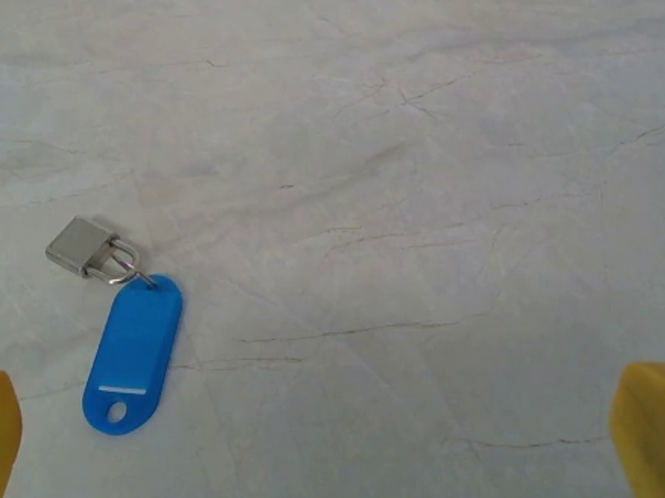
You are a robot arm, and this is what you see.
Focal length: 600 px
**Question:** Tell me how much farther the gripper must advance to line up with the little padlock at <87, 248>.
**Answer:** 9.9 cm.

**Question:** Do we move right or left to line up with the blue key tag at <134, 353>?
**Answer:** Left.

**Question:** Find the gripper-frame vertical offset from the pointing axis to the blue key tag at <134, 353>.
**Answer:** 5.0 cm down.

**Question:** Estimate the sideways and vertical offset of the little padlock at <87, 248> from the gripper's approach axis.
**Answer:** 7.4 cm to the left, then 3.6 cm down.

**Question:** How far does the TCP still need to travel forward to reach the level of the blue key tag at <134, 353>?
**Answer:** 6.5 cm.

